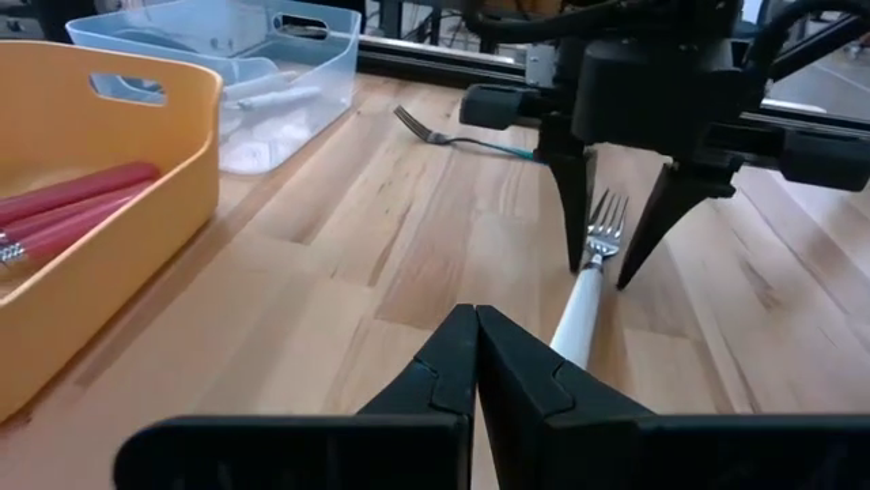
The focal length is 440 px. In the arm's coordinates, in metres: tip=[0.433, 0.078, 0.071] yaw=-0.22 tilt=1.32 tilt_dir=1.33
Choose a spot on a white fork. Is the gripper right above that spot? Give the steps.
White fork: pixel (587, 281)
Spot straight below the gripper: below the image
Error right in the image ≈ 0.081 m
Error up in the image ≈ 0.115 m
Image right, in the arm's axes = (cos(yaw), sin(yaw)) = (cos(-0.22), sin(-0.22)) = (0.976, -0.218)
Image up, in the arm's axes = (-sin(yaw), cos(yaw)) = (0.218, 0.976)
Move = error right * image right + error up * image up = 0.081 * (0.976, -0.218) + 0.115 * (0.218, 0.976) = (0.104, 0.095) m
Goal = tip + move = (0.433, 0.078) + (0.104, 0.095) = (0.537, 0.173) m
Distance to move = sqrt(0.104^2 + 0.095^2) = 0.141 m
Lined up (within 0.02 m)? 0.141 >= 0.02, so no
